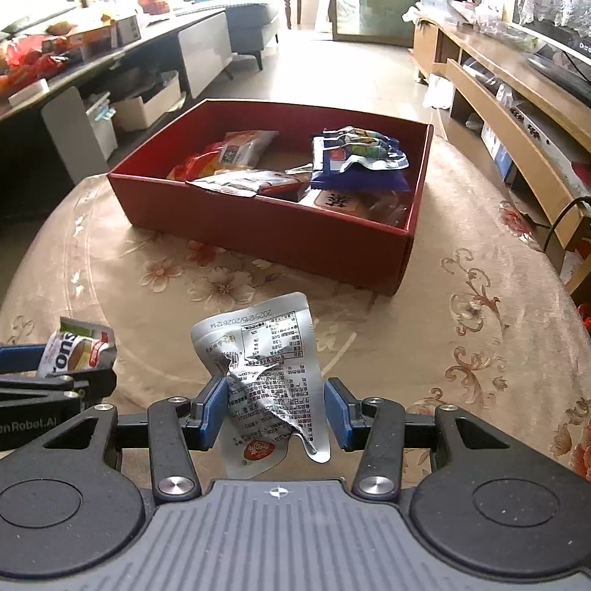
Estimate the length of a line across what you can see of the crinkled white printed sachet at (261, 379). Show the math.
Real size ≈ 7.1 cm
Endpoints: (246, 308), (280, 461)
Size in pixels = sqrt((280 - 246)^2 + (461 - 308)^2) = 157 px
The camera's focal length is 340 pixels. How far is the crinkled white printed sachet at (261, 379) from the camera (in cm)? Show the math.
Depth = focal length * real size / size in pixels = 340 * 7.1 / 157 = 15.4 cm
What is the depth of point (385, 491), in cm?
5.5
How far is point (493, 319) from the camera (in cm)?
23.6
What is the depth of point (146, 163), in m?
0.320
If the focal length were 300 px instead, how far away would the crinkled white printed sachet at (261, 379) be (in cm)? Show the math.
Depth = focal length * real size / size in pixels = 300 * 7.1 / 157 = 13.6 cm
